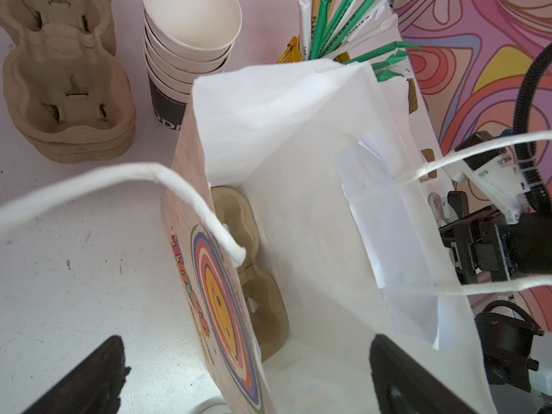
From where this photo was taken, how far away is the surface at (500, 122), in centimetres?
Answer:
63.3
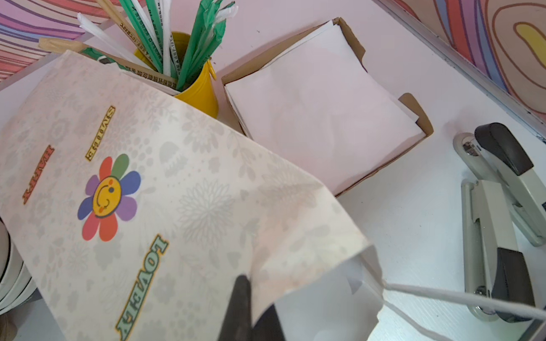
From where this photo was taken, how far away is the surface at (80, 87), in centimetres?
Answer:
21.5
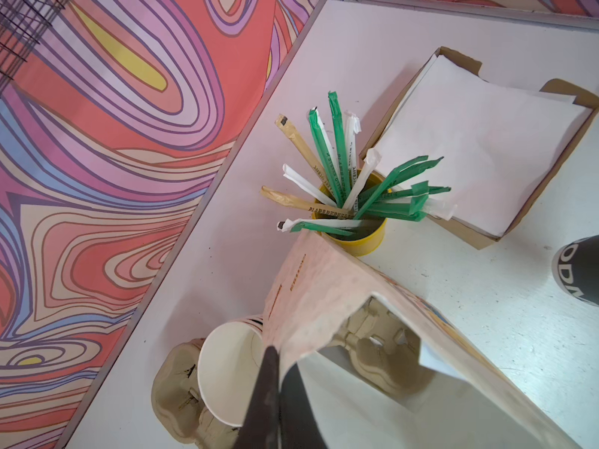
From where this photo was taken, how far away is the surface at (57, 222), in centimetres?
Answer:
33.9
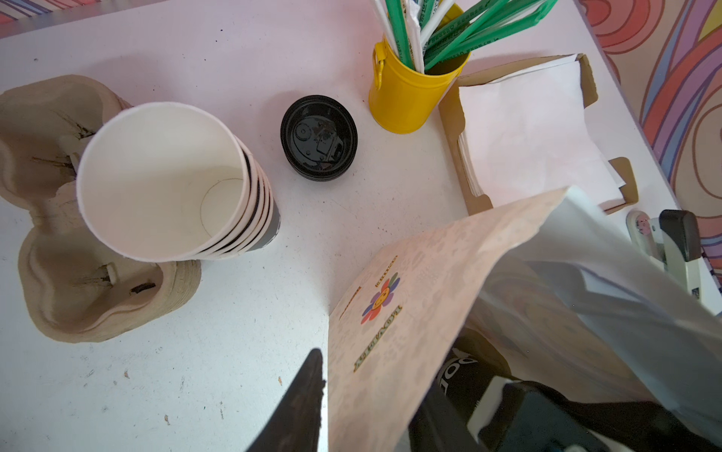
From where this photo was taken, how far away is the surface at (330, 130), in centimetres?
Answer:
32.0
